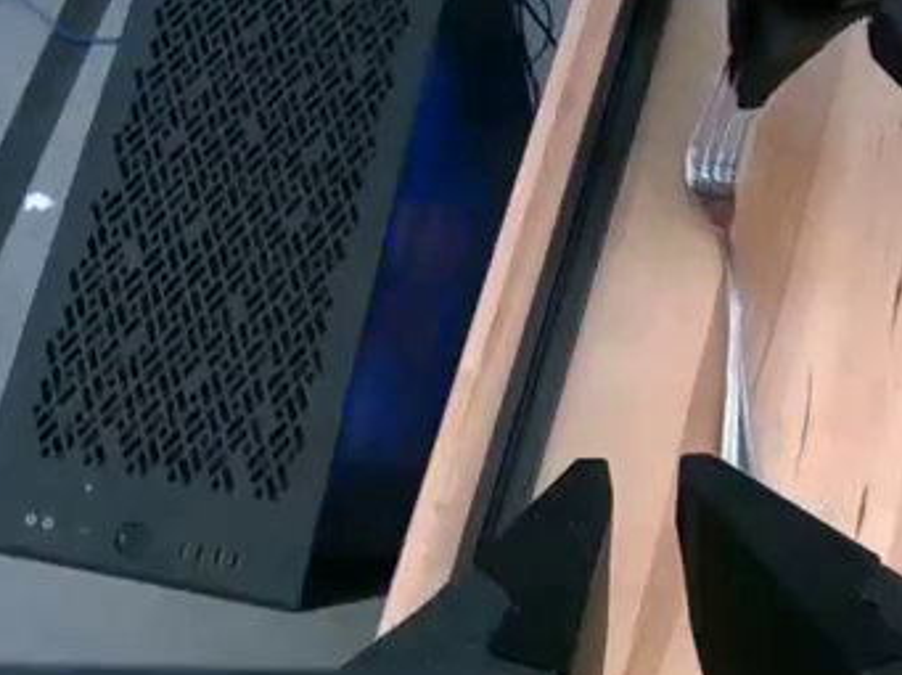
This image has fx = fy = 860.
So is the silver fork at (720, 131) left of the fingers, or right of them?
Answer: right
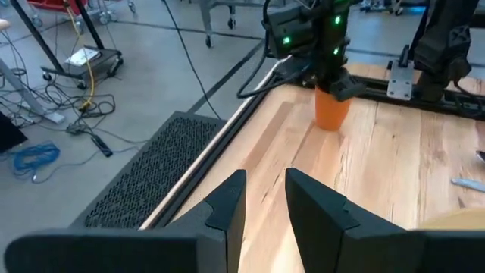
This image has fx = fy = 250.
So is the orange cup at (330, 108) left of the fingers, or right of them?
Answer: right
